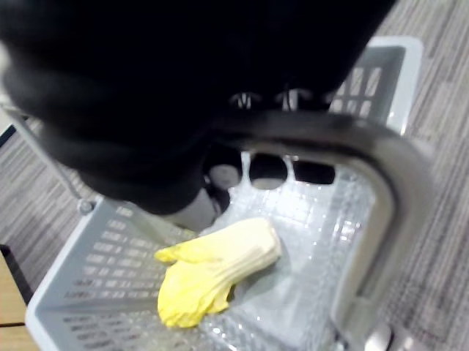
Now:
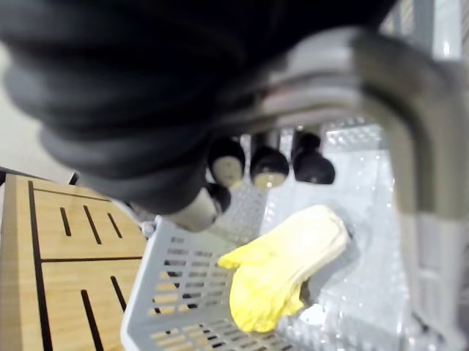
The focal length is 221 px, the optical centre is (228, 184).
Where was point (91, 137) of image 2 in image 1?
on the gripper
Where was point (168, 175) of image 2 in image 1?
on the gripper
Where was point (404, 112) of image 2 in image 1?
on the gripper
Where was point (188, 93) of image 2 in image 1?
on the gripper
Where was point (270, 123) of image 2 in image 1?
on the gripper
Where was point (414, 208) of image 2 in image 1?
on the gripper
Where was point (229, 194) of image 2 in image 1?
on the gripper
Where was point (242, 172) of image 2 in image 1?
on the gripper
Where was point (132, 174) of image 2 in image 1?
on the gripper
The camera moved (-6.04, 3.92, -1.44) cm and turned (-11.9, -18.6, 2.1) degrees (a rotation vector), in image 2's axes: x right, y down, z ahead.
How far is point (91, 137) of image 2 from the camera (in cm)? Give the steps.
Match in image 1: it moves with the camera, so can't triangulate
Depth ≈ 5.7 cm
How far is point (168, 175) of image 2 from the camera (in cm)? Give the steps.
Match in image 1: it moves with the camera, so can't triangulate
Depth ≈ 6.9 cm
